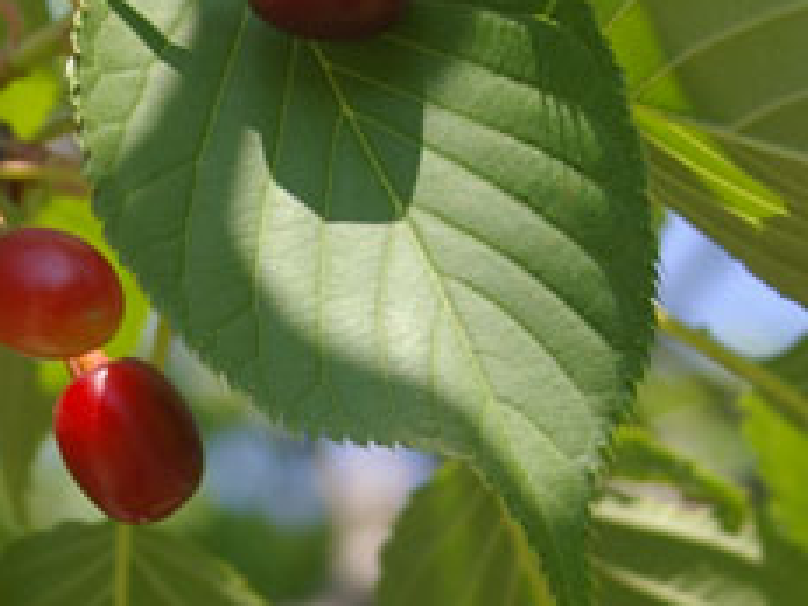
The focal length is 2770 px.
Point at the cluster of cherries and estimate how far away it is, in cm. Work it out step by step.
Position in the image: (103, 394)
Edges: (8, 232), (173, 509)
Size in pixels = √((173 - 8)² + (509 - 232)²) = 322 px
Actual size ≈ 2.2 cm
Depth = focal length · actual size / size in pixels = 2770 · 2.2 / 322 = 18.9 cm
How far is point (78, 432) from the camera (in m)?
0.188
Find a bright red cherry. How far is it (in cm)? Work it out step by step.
Position in the image: (131, 443)
Edges: (92, 369), (169, 513)
Size in pixels = √((169 - 92)² + (513 - 369)²) = 163 px
Actual size ≈ 1.1 cm
Depth = focal length · actual size / size in pixels = 2770 · 1.1 / 163 = 18.7 cm
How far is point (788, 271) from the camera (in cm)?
19.7
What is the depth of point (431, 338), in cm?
17.2
